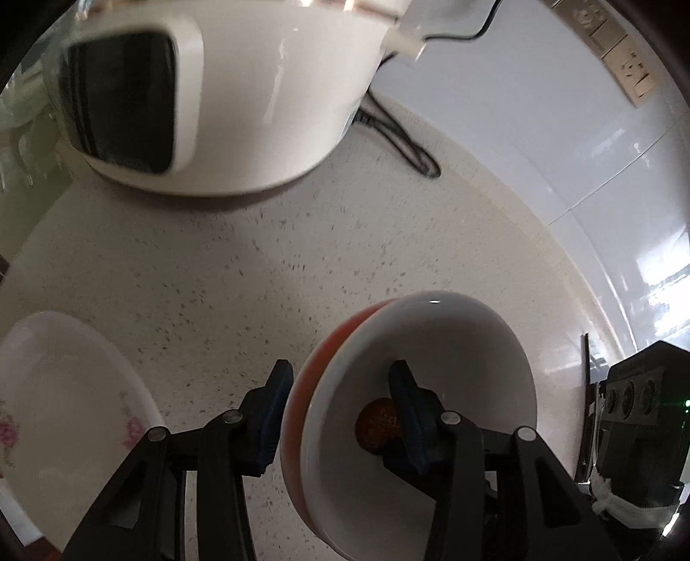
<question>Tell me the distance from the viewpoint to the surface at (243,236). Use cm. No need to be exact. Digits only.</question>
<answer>19</answer>
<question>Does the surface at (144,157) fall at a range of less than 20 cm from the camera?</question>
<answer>Yes.</answer>
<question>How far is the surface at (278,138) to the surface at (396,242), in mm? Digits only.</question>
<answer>144</answer>
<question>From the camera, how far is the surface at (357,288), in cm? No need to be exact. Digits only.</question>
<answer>20</answer>
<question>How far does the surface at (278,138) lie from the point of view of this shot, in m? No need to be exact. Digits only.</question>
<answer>0.14</answer>
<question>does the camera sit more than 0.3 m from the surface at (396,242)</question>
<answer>No.</answer>
